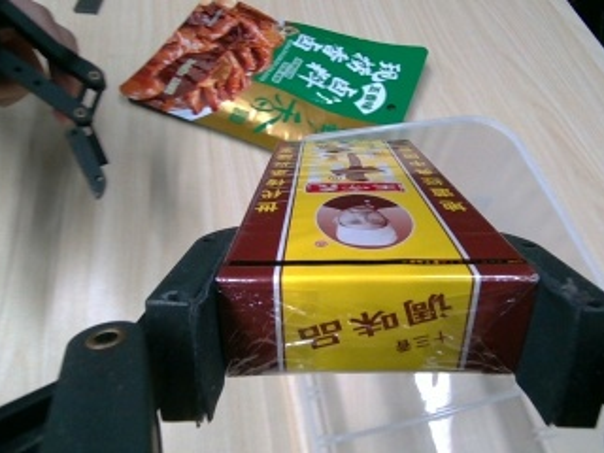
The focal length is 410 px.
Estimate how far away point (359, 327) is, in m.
0.074
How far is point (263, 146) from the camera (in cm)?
32.5
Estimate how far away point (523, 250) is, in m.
0.084
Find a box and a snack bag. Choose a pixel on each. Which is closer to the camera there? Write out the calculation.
Box: pixel (374, 280), depth ≈ 7.2 cm
Snack bag: pixel (274, 80), depth ≈ 35.0 cm
Compare the depths: 7.2 < 35.0
Closer: box
